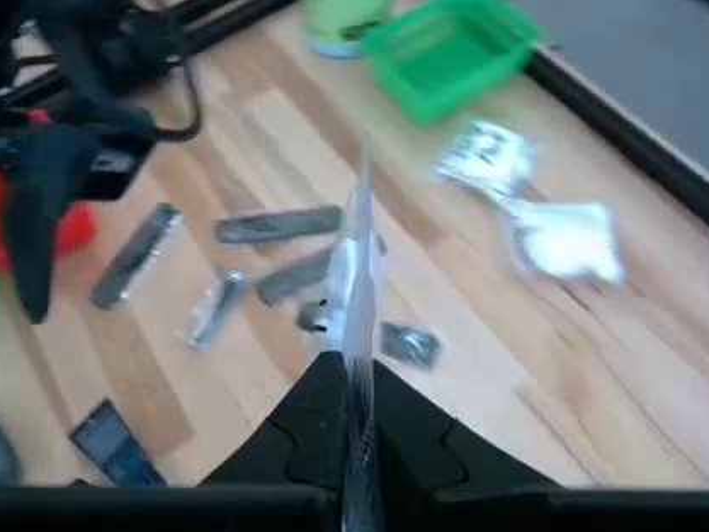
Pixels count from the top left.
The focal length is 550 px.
the point at column 289, row 130 range from camera ... 61 cm.
the point at column 388, row 475 ↔ the point at column 289, row 130 distance ... 57 cm.
the point at column 643, row 403 camera distance ... 47 cm.
camera-to-point at column 368, row 379 distance ... 9 cm.
